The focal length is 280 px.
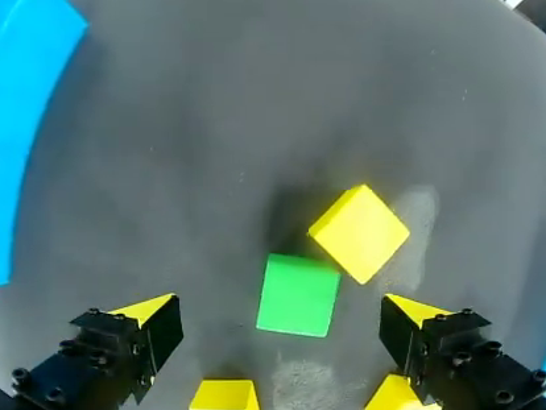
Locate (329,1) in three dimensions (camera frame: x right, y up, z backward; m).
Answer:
(0.033, 0.127, -0.137)

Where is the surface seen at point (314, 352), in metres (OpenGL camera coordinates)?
(0.021, -0.077, -0.130)

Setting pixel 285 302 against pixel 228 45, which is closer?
pixel 285 302

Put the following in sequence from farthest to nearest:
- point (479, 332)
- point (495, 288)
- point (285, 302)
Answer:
point (495, 288), point (285, 302), point (479, 332)

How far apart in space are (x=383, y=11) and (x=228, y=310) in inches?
7.84

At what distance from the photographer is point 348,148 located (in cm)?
13.4

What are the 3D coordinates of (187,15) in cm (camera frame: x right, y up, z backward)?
(-5.6, 12.0, -14.2)

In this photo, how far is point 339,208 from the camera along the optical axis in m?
0.106

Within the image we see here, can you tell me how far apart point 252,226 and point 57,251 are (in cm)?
13.3

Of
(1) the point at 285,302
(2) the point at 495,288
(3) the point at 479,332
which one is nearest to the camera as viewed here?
(3) the point at 479,332

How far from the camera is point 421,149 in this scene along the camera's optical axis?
0.131 m

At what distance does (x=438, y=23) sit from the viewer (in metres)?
0.133

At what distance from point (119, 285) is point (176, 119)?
0.098m

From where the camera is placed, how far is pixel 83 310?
0.452 feet

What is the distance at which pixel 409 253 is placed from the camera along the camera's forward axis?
0.425 feet

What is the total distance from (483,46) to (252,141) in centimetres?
17.6

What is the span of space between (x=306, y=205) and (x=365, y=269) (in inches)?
1.74

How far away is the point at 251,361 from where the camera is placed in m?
0.132

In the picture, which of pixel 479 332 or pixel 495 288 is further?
pixel 495 288

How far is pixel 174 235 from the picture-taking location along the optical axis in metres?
0.137

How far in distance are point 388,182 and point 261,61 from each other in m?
0.093

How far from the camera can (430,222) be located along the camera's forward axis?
0.129 m

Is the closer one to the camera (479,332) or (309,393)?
(479,332)
